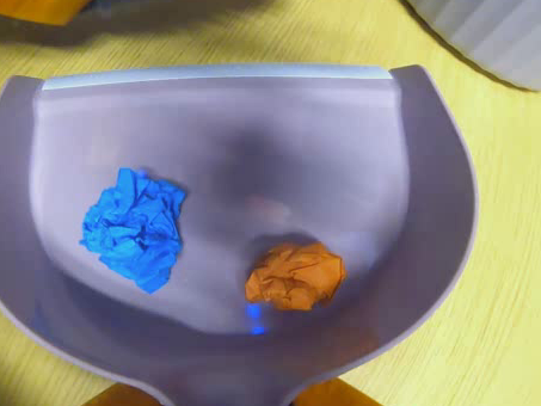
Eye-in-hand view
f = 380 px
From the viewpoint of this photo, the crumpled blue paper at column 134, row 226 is 16.5 cm away.
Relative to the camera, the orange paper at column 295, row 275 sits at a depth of 15.3 cm.
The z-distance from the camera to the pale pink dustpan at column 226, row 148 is 17.5 cm.
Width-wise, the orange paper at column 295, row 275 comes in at 4.1 cm.
